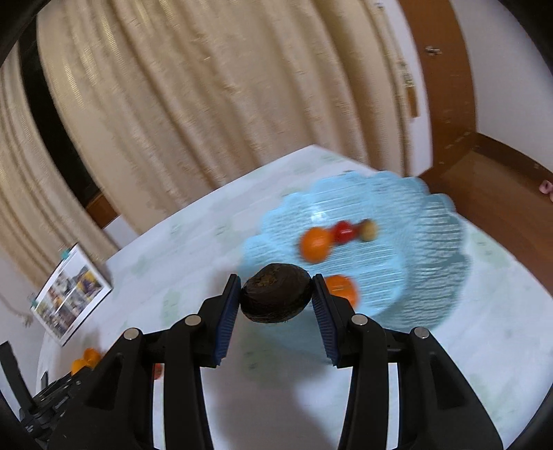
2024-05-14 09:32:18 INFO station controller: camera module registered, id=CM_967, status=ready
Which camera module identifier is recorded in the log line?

CM_967

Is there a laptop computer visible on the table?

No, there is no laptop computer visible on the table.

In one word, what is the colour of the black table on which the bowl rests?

White

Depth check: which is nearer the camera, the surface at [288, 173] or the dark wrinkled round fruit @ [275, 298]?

The dark wrinkled round fruit @ [275, 298]

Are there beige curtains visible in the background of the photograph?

Yes, there are.

